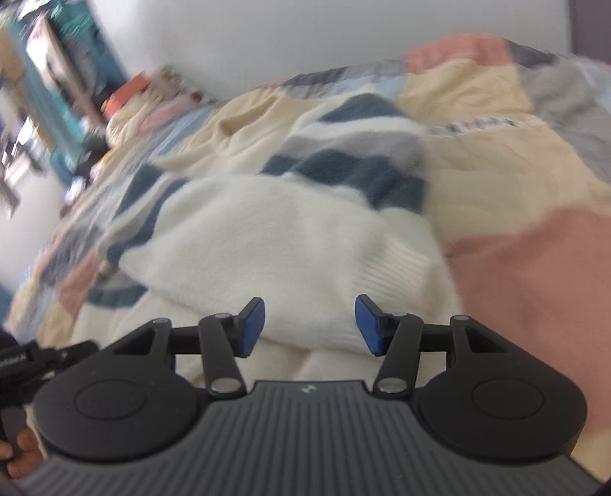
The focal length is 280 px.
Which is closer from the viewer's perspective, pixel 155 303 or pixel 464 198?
pixel 464 198

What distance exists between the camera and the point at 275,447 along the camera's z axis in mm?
39

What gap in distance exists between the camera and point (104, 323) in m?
0.278

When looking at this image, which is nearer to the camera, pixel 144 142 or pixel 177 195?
pixel 177 195

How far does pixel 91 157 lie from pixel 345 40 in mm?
1824

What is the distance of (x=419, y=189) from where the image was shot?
195mm

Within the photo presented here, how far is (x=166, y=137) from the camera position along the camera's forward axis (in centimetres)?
80.7

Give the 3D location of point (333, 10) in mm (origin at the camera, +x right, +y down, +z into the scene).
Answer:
(134, -1206, 1180)

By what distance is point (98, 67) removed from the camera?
1291mm

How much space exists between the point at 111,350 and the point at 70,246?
760 millimetres

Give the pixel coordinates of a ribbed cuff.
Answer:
[397, 267]

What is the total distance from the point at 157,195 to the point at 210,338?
393mm

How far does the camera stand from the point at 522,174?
21.4cm

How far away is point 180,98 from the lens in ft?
5.618

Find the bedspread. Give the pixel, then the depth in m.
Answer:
[535,275], 0.142 m

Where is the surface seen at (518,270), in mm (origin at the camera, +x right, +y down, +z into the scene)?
(137, 23, 148)

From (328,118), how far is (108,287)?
0.361 m

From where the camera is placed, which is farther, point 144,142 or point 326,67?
point 326,67

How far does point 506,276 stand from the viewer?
0.149 meters
